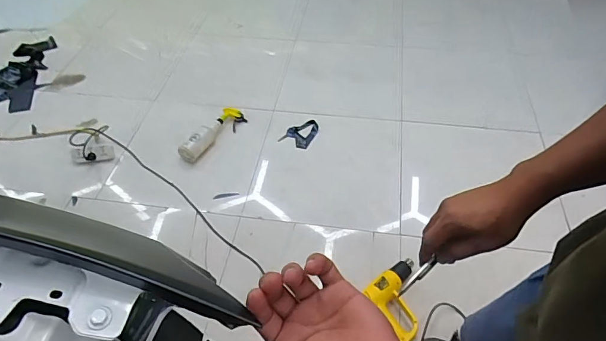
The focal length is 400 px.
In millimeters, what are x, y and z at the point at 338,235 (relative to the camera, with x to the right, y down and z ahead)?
(132, 243, 1499)

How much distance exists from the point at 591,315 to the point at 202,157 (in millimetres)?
1618

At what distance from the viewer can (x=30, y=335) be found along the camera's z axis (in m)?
0.306

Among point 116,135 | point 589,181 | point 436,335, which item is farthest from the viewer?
point 116,135

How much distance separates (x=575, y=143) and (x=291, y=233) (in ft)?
3.848

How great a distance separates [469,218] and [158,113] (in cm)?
174.6

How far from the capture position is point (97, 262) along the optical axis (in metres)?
0.286

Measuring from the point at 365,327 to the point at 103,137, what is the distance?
1.814m

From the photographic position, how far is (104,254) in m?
0.294

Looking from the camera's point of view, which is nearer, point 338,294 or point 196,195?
point 338,294

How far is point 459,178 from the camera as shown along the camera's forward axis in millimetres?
1863

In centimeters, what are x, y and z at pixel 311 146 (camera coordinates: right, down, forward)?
(3.9, -10.9, 178.3)

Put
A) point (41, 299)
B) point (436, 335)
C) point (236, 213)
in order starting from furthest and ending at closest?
point (236, 213), point (436, 335), point (41, 299)

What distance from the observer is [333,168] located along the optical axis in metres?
1.800

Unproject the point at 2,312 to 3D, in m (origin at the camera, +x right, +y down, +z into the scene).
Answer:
(-0.210, 0.100, 0.288)

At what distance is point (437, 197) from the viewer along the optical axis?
6.142 ft

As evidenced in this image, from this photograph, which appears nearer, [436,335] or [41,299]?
[41,299]

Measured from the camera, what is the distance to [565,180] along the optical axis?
410 millimetres

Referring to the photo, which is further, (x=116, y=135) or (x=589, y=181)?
(x=116, y=135)

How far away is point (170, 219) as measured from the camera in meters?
1.605

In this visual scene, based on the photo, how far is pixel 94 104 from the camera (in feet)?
6.944

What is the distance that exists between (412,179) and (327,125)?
0.461m

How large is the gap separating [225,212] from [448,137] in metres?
1.042
